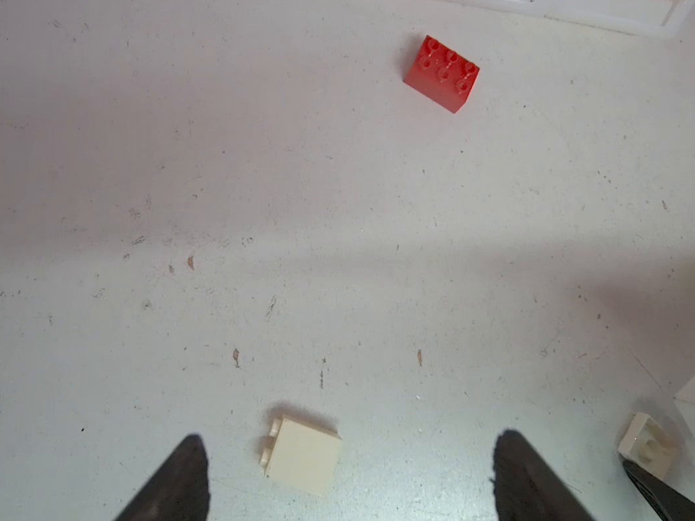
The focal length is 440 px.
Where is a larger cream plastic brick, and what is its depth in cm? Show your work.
Pixel: (300, 459)
Edges: (271, 445), (334, 467)
Apparent size = sqrt((334 - 271)**2 + (467 - 445)**2) = 67 px
Actual size ~ 3.9 cm
Distance = focal length * actual size / apparent size = 440 * 3.9 / 67 = 25.6 cm
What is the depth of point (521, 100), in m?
0.36
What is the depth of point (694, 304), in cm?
35.4
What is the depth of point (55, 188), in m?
0.28
